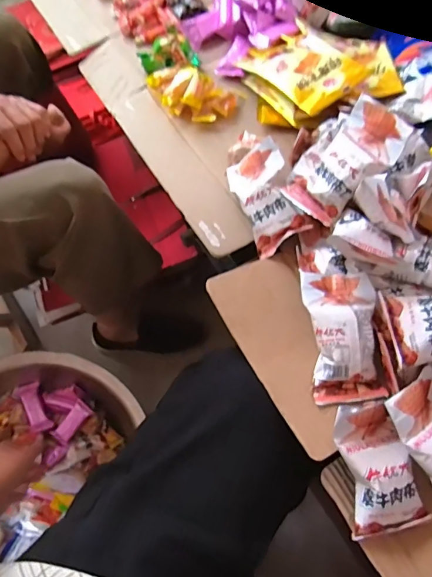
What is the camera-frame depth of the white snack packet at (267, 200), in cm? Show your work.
Edge pixels: (244, 134), (288, 237)
True span across the view ≈ 14.1 cm
Span in pixels = √((288 − 244)² + (237 − 134)²) = 112 px
Focal length ≈ 420 px
Depth = focal length × true span ÷ span in pixels = 420 × 14.1 ÷ 112 = 52.9 cm
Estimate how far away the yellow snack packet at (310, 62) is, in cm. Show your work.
Edge pixels: (251, 49), (332, 104)
True span across the view ≈ 13.8 cm
Span in pixels = √((332 − 251)² + (104 − 49)²) = 98 px
Depth = focal length × true span ÷ span in pixels = 420 × 13.8 ÷ 98 = 59.1 cm
